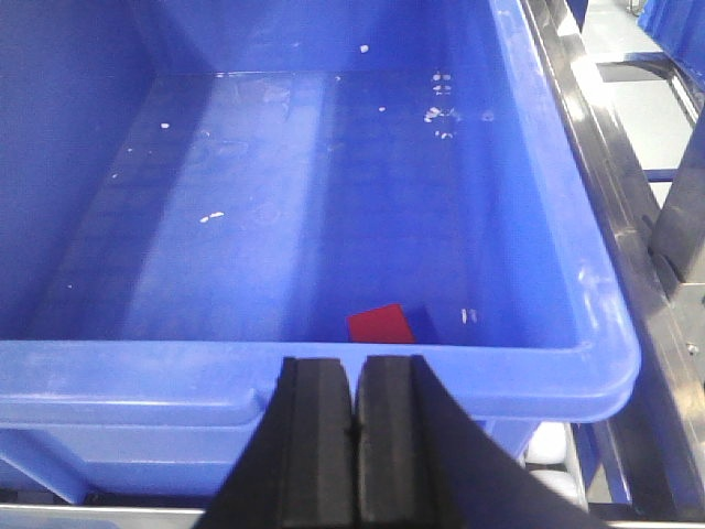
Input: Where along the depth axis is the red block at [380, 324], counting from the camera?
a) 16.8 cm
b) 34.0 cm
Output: b
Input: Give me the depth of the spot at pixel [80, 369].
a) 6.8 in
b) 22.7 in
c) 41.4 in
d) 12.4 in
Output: a
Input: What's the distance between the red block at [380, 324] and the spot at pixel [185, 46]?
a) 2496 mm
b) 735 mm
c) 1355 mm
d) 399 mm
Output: d
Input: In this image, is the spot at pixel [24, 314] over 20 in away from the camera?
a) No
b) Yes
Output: a
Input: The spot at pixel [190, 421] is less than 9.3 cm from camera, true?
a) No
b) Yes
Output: a
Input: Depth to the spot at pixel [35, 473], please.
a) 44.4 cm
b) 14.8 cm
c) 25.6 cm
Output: c
